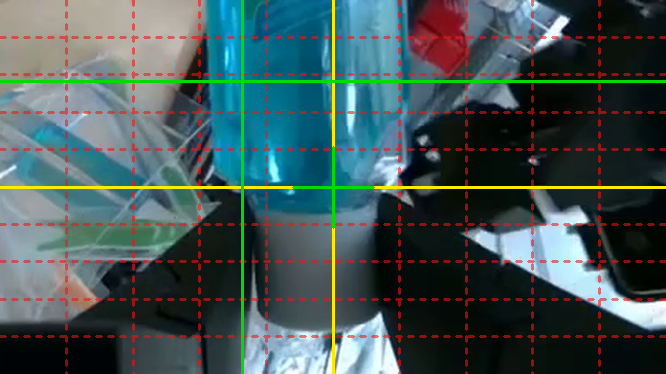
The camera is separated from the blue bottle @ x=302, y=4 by 8 cm.
